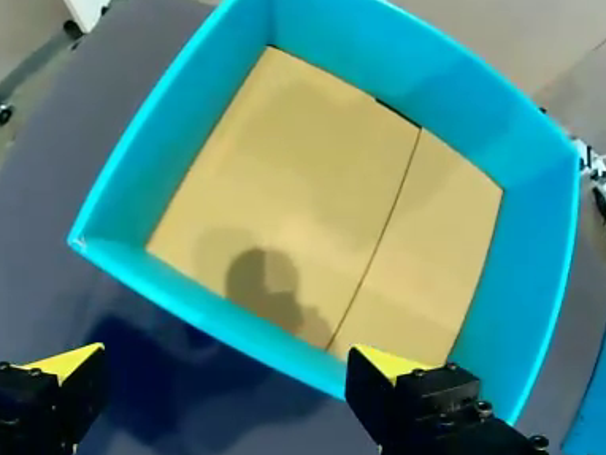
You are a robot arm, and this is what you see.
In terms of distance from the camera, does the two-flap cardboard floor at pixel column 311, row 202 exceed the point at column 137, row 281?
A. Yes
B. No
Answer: A
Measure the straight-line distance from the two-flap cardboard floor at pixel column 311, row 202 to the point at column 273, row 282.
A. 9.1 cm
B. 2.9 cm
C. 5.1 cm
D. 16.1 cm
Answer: A
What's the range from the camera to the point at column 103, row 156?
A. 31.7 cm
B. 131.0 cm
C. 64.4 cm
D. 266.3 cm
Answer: A
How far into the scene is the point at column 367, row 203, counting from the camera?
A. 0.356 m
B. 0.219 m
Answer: A
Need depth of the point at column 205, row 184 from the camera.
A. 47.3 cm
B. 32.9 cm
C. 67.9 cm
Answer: B
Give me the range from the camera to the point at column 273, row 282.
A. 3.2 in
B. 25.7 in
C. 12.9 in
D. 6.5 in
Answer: C
